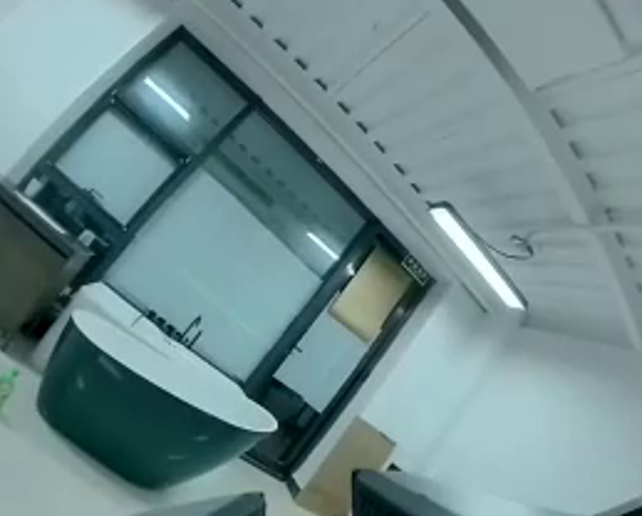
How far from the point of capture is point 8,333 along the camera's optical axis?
1.668 metres

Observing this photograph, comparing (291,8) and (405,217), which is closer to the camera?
(291,8)

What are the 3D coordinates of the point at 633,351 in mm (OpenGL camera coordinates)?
(2509, -684, -2457)

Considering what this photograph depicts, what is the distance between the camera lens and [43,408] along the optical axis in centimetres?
146.7

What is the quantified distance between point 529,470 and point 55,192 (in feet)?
14.017

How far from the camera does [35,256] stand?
5.687ft

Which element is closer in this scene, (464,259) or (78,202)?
(78,202)

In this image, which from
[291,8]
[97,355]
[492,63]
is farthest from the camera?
[291,8]

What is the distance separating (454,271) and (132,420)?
9.865 ft

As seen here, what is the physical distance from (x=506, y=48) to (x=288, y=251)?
2326mm

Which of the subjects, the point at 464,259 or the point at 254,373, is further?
the point at 464,259

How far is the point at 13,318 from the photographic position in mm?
1672

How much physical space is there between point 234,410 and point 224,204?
169.5 cm

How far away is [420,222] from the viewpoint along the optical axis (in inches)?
130.23

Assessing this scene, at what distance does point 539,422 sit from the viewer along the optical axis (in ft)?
8.722

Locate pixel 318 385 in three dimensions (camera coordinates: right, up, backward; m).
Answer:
(-0.020, -1.201, -3.392)

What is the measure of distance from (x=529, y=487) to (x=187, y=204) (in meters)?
3.506

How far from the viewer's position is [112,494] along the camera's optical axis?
1.341 m

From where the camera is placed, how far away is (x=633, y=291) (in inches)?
87.04

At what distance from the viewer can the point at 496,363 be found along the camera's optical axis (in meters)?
3.361

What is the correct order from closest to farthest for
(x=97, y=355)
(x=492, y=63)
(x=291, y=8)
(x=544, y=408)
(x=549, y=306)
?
(x=97, y=355)
(x=492, y=63)
(x=291, y=8)
(x=544, y=408)
(x=549, y=306)

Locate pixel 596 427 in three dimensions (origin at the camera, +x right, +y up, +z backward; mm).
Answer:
(2089, -1228, -2293)

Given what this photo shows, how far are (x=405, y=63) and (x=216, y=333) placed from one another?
246.7 centimetres
